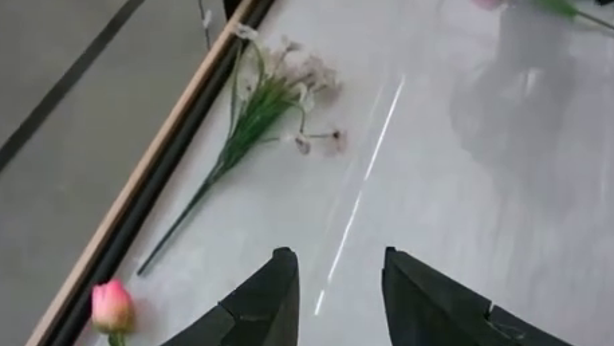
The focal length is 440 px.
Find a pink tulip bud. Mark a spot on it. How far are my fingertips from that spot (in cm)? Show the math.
Where the fingertips would meet: at (344, 267), depth: about 11.0 cm
Pink tulip bud: at (110, 297), depth: about 37.1 cm
Forward = object depth - fingertip depth = 37.1 - 11.0 = 26.1 cm
Right of the fingertips: about -17.6 cm
Down from the fingertips: about 7.1 cm
Straight-line distance = sqrt(forward^2 + right^2 + down^2) = sqrt(26.1^2 + (-17.6)^2 + 7.1^2) = 32.3 cm
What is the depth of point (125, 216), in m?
0.433
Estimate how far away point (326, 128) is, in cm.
48.6
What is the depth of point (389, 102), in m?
0.501
